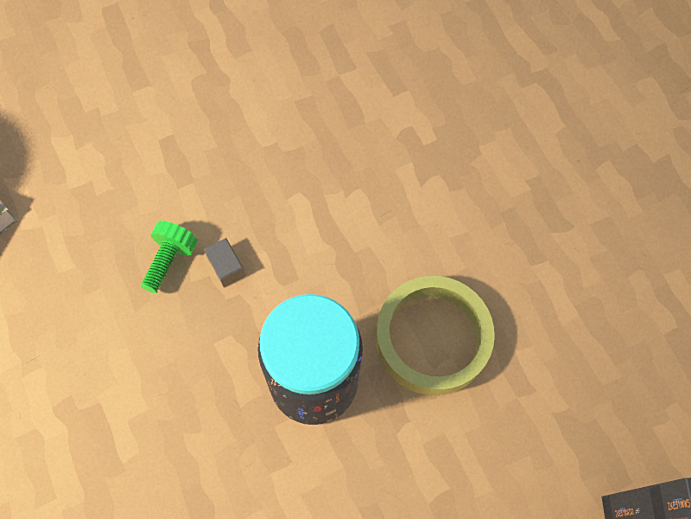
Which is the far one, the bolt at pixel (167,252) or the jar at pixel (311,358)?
Of the bolt at pixel (167,252) and the jar at pixel (311,358), the more remote from the camera is the bolt.

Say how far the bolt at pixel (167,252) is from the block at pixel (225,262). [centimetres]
The block at pixel (225,262) lies at a distance from the bolt at pixel (167,252) of about 5.0 cm.

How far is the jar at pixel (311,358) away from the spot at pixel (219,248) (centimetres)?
The distance of the jar at pixel (311,358) from the spot at pixel (219,248) is about 18.0 cm.

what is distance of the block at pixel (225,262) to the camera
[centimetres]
From the lens, the block at pixel (225,262) is about 62.7 cm away.

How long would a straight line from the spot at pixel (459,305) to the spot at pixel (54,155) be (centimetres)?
The spot at pixel (459,305) and the spot at pixel (54,155) are 39.7 cm apart.

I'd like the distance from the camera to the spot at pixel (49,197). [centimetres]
The camera's distance to the spot at pixel (49,197) comes out to 67.1 cm.

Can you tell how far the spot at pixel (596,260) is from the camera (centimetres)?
The distance between the lens and the spot at pixel (596,260) is 65.7 cm.

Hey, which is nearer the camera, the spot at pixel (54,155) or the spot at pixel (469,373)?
Weighing the spot at pixel (54,155) against the spot at pixel (469,373) for camera distance, the nearer is the spot at pixel (469,373).

